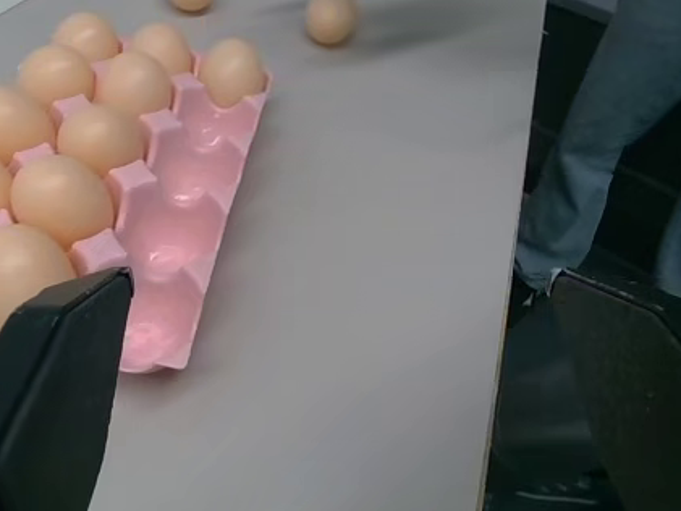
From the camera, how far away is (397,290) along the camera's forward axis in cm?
30.4

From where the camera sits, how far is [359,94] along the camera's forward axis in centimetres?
42.4

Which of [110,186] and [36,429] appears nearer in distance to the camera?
[36,429]

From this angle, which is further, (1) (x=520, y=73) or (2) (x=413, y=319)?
(1) (x=520, y=73)

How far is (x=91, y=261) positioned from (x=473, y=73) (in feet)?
1.065

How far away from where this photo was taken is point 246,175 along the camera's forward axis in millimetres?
349

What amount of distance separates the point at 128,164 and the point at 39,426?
24.1 centimetres

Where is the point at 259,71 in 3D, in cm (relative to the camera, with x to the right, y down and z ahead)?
(-4.6, -10.5, 36.2)

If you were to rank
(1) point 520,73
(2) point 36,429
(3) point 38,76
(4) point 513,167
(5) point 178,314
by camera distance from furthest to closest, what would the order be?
(1) point 520,73
(4) point 513,167
(3) point 38,76
(5) point 178,314
(2) point 36,429

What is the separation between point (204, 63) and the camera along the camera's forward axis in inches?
13.98

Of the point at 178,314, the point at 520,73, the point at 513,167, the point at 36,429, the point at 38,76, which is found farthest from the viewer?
the point at 520,73

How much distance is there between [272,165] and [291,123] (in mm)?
44

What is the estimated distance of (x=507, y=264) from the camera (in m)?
0.332

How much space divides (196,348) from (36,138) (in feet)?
0.418

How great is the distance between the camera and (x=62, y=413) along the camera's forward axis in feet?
0.229

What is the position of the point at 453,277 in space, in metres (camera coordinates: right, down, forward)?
(0.055, 0.011, 0.318)

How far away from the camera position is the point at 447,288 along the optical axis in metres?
0.312

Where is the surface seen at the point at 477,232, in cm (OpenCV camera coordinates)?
(7.2, -1.2, 34.5)

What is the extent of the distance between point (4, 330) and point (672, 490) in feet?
0.264

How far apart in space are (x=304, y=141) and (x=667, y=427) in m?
0.321

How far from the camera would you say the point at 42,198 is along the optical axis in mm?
246

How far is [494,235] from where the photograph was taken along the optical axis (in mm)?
345

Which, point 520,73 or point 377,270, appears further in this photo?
point 520,73
